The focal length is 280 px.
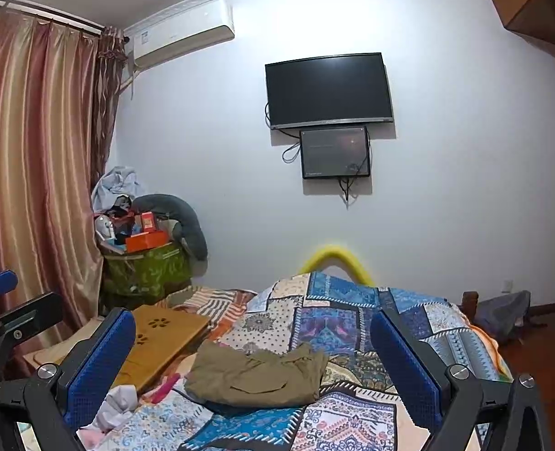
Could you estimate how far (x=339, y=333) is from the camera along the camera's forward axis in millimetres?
761

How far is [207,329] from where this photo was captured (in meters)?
1.007

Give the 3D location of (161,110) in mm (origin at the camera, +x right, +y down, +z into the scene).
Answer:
(-856, -885, 1884)

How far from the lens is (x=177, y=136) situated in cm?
188.0

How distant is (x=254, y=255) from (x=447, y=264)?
1.271 metres

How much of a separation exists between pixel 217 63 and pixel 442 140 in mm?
1557

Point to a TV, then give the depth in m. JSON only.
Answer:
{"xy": [328, 89], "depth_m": 1.497}

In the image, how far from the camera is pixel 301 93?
5.053 ft

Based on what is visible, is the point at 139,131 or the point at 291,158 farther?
the point at 139,131

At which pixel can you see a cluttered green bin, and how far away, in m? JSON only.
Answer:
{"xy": [144, 269], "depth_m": 1.556}

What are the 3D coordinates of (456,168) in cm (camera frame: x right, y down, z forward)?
(108.9, -34.4, 143.1)

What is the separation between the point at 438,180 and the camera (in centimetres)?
147.6

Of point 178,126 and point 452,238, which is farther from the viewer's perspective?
point 178,126

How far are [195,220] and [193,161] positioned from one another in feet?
1.389

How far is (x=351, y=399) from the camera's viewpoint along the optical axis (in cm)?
43.4

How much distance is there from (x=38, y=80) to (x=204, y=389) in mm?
2073

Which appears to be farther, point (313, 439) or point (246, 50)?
point (246, 50)

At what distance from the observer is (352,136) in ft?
4.928

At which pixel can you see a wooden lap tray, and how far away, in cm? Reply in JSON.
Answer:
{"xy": [164, 343], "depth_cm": 79.2}

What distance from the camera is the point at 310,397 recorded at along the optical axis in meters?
0.435
